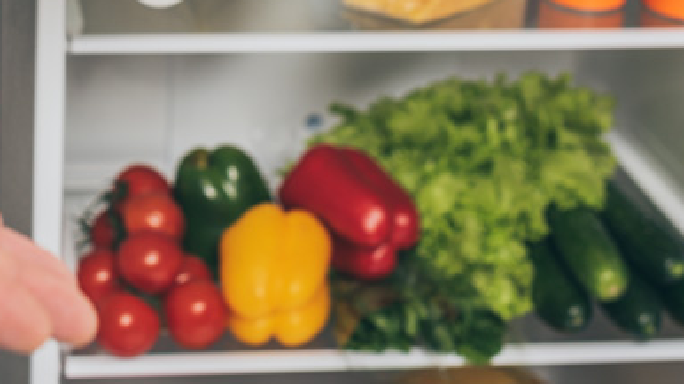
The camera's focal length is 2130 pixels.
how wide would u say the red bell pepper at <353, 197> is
6.8 centimetres or so.
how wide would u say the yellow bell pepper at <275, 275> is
8.1 centimetres or so.
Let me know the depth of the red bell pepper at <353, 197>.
Estimated at 166.1 centimetres.
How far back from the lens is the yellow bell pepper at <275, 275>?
162.9 centimetres from the camera.
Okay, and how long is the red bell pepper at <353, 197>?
It comes to about 11.1 centimetres.
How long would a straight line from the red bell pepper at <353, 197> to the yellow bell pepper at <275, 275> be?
Somewhere around 9.0 centimetres.
